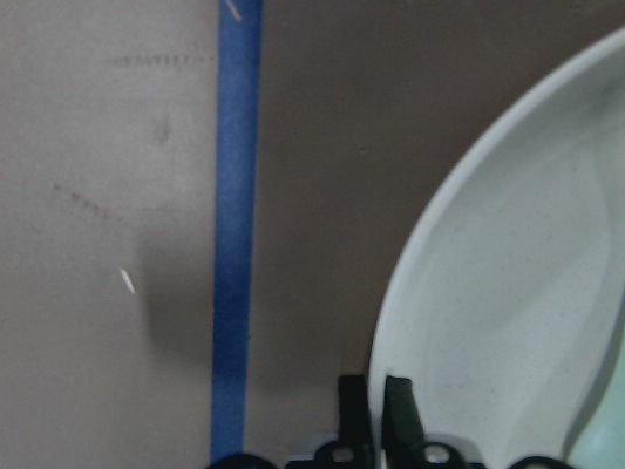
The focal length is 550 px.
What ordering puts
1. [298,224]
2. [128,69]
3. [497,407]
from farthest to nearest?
[497,407] > [298,224] > [128,69]

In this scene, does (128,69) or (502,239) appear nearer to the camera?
(128,69)

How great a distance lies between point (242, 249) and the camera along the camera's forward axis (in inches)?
5.95

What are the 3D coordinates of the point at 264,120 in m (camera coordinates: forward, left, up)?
(0.139, 0.012, 0.029)

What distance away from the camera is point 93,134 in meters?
0.135

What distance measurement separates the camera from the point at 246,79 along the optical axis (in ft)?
0.441

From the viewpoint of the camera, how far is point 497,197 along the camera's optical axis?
0.150 metres

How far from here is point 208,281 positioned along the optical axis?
154 millimetres

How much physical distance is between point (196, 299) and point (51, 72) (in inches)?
2.68

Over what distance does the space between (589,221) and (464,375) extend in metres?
0.059

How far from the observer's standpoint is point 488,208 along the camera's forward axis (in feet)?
0.495

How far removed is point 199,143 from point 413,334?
0.267 feet

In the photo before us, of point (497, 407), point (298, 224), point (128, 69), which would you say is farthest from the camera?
point (497, 407)

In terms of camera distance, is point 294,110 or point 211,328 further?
point 211,328

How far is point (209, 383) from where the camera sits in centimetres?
16.6

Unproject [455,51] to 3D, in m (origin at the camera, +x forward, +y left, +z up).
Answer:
(0.138, -0.036, 0.046)

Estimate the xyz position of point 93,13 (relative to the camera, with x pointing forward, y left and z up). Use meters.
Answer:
(0.125, 0.050, 0.050)

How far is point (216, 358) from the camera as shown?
0.163 m

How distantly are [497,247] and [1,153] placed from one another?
0.132 metres

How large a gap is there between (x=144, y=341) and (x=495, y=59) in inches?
4.83

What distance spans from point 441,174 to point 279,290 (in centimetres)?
5.6

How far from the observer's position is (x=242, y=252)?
15.2 centimetres

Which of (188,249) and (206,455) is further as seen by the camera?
(206,455)
